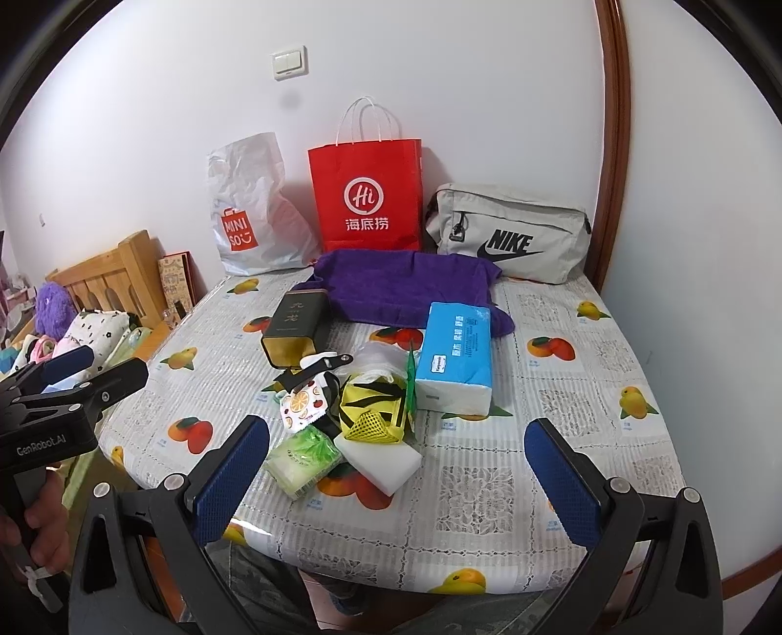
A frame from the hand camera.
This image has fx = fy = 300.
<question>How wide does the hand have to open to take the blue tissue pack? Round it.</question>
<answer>Something like 3in.</answer>
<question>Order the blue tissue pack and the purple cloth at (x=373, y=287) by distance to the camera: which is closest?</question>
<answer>The closer one is the blue tissue pack.</answer>
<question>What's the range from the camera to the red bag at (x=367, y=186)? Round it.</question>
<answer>Depth: 23in.</answer>
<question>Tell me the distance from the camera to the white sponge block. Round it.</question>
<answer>About 11in from the camera.</answer>
